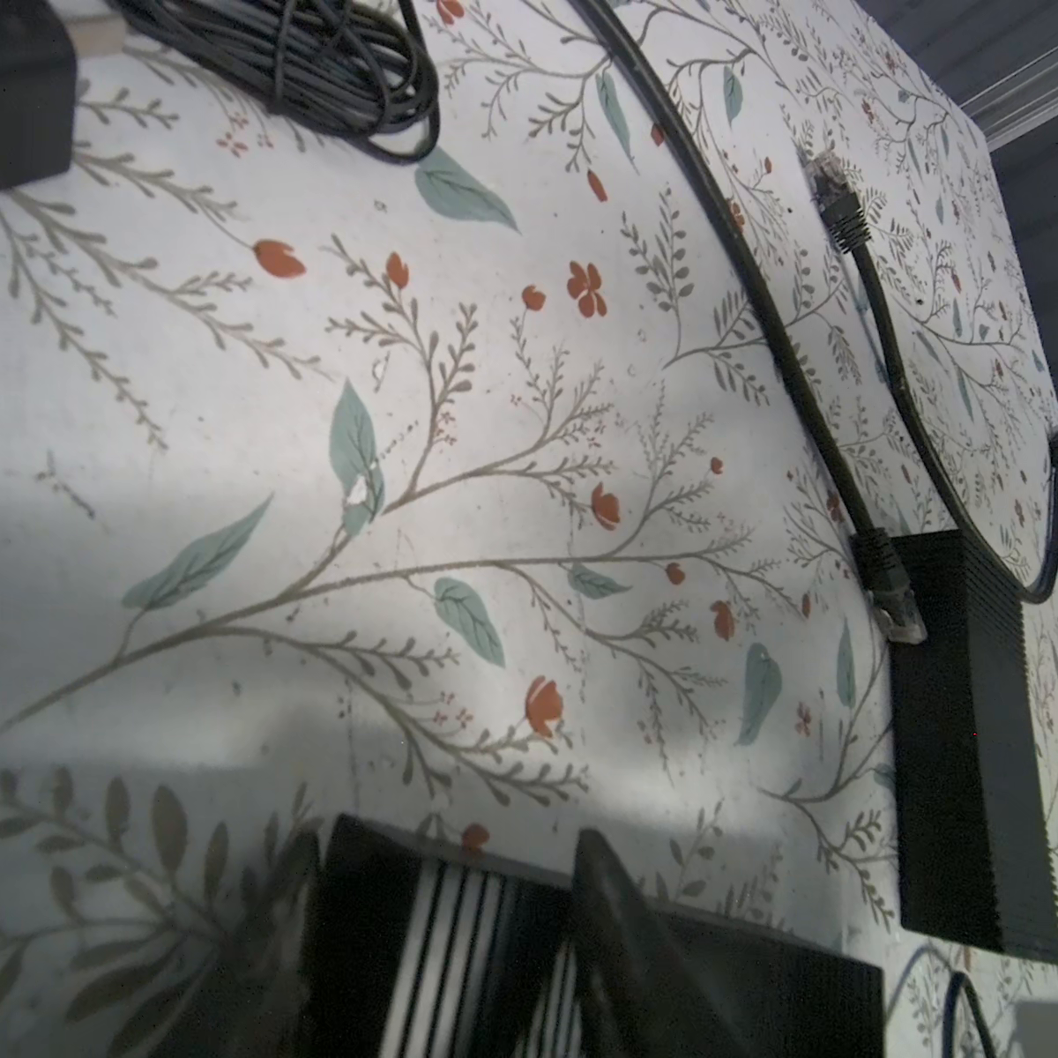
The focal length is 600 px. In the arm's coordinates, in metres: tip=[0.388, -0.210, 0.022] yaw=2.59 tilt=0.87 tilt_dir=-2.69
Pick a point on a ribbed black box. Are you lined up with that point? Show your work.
Ribbed black box: at (976, 879)
Where the gripper would land if it went straight down: (439, 873)
Gap right in the picture ≈ 0.210 m
Gap up in the picture ≈ -0.033 m
Picture right, in the arm's axes = (cos(yaw), sin(yaw)) = (cos(2.59), sin(2.59)) = (-0.852, 0.524)
Picture up, in the arm's axes = (-sin(yaw), cos(yaw)) = (-0.524, -0.852)
Move = gap right × picture right + gap up × picture up = 0.210 × (-0.852, 0.524) + (-0.033) × (-0.524, -0.852) = (-0.162, 0.138) m
Goal = tip + move = (0.388, -0.210) + (-0.162, 0.138) = (0.226, -0.072) m
Distance to move = √((-0.162)² + 0.138²) = 0.213 m
Lined up (within 0.02 m)? 0.213 ≥ 0.02, so no
